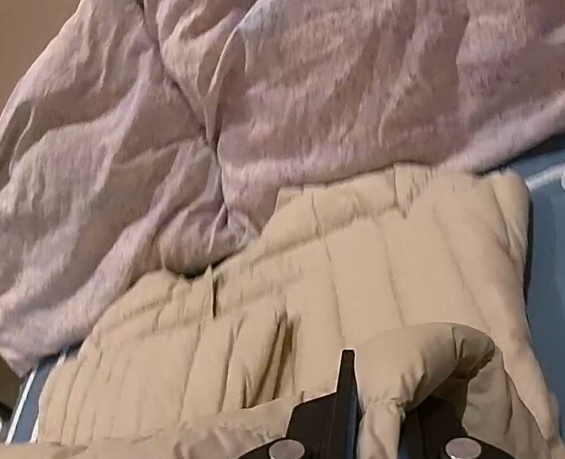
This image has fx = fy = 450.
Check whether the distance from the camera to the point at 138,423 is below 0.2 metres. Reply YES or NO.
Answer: NO
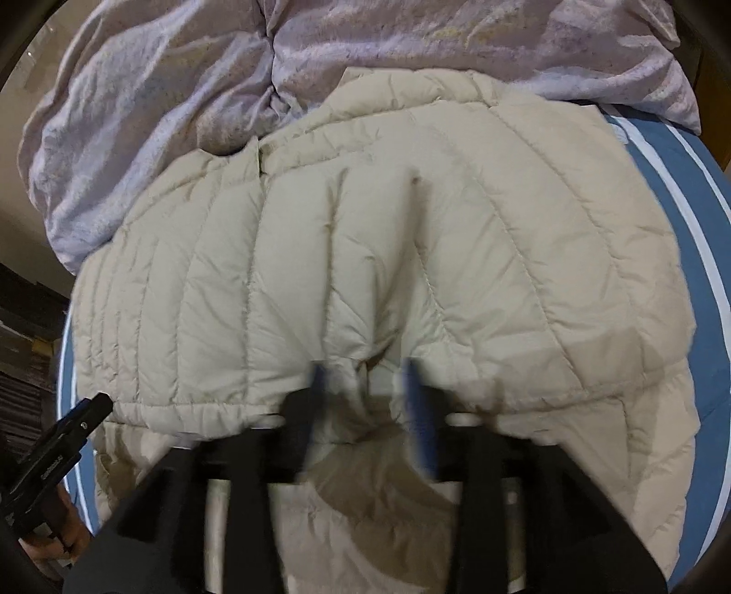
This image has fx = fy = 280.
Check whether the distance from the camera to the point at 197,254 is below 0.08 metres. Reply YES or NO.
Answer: NO
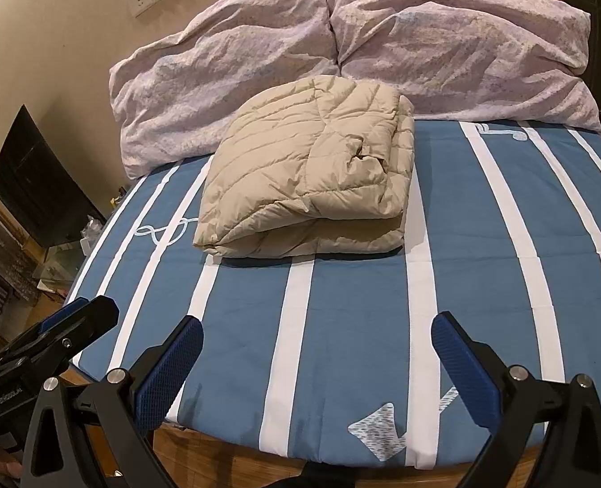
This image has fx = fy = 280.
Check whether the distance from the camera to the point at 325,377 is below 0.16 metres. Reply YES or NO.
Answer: NO
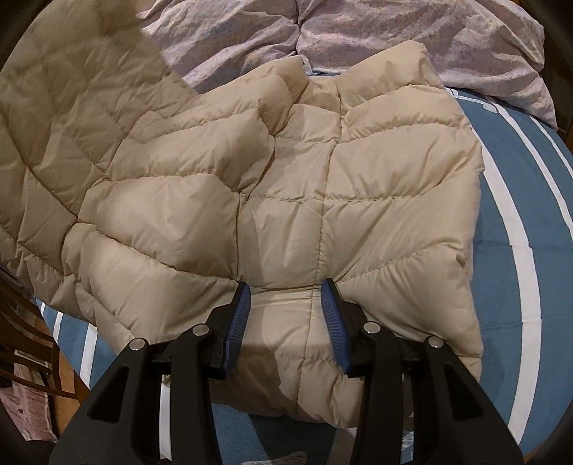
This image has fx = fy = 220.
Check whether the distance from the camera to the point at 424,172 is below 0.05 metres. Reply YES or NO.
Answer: NO
